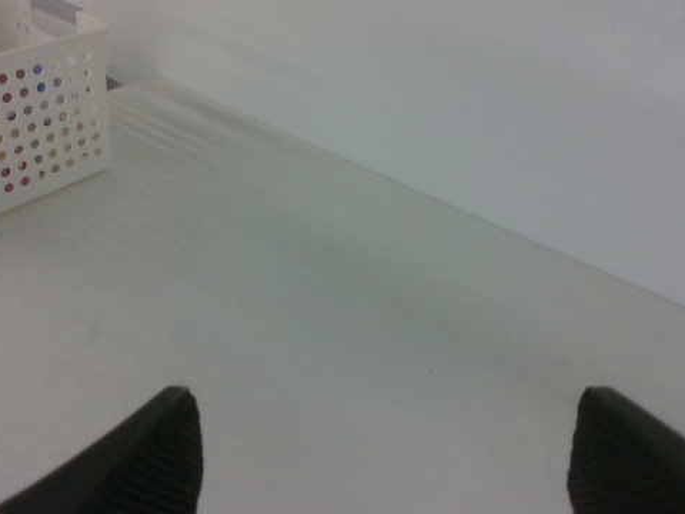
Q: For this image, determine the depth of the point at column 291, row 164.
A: 70.7 centimetres
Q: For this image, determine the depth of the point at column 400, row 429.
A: 44.1 centimetres
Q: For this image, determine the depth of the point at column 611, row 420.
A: 10.1 centimetres
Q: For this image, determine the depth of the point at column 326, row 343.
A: 50.1 centimetres
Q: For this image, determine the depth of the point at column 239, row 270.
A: 55.6 centimetres
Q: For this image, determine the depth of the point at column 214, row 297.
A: 52.8 centimetres
